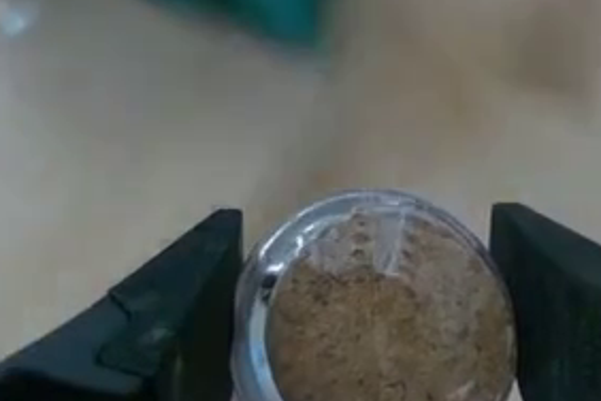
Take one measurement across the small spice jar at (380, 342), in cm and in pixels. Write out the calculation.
Real size ≈ 3.3 cm
Edges: (235, 342), (514, 342)
Apparent size = 514 - 235 = 279 px
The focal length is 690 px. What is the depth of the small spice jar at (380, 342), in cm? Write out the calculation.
Depth = focal length × real size / apparent size = 690 × 3.3 / 279 = 8.2 cm
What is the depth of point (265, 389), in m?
0.078
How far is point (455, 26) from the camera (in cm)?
32.0
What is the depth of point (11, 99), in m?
0.245
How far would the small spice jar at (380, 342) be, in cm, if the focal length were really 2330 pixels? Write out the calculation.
Depth = focal length × real size / apparent size = 2330 × 3.3 / 279 = 27.6 cm
